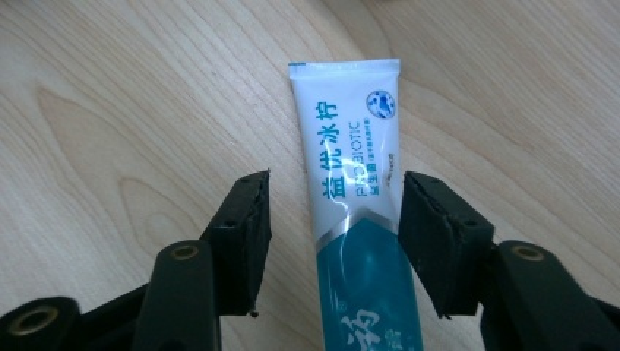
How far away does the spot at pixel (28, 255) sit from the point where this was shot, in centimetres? 12.8cm
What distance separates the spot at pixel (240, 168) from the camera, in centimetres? 13.4cm
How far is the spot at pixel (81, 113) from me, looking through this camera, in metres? 0.137m
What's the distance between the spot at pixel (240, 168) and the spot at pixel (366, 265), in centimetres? 6.4cm
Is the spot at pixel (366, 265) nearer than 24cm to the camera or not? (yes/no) yes
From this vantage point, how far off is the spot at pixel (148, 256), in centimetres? 12.8cm
